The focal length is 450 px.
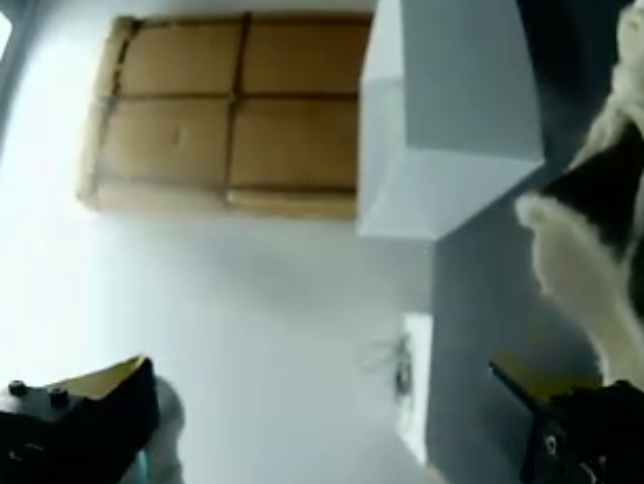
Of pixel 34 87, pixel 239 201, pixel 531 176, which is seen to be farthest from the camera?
pixel 34 87

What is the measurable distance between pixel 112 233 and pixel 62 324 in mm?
428

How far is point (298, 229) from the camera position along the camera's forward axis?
1599 mm

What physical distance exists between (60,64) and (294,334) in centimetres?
159.2

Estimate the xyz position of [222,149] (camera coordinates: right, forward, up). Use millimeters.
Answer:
(-350, 1530, 324)

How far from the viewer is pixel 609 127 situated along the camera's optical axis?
0.566ft

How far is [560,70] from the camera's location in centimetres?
34.6

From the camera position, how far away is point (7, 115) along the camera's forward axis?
1.66 m

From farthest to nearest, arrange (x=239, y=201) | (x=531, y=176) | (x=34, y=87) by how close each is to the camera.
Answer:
(x=34, y=87) → (x=239, y=201) → (x=531, y=176)

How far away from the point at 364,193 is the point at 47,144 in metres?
1.58

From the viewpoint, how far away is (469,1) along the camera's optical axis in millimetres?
416

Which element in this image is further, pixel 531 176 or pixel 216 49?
pixel 216 49

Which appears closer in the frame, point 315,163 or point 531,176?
point 531,176

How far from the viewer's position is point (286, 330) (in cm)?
155.9

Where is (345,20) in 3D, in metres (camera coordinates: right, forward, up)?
(0.090, 1.587, 0.855)

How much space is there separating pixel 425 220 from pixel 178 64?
53.03 inches

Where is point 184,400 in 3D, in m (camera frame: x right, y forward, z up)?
(-0.496, 1.514, -0.582)

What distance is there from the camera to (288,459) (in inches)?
59.13

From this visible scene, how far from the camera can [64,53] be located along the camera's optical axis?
67.14 inches

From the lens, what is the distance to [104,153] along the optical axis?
1526 mm

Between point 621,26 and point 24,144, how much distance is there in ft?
6.91

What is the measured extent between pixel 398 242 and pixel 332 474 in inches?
35.27
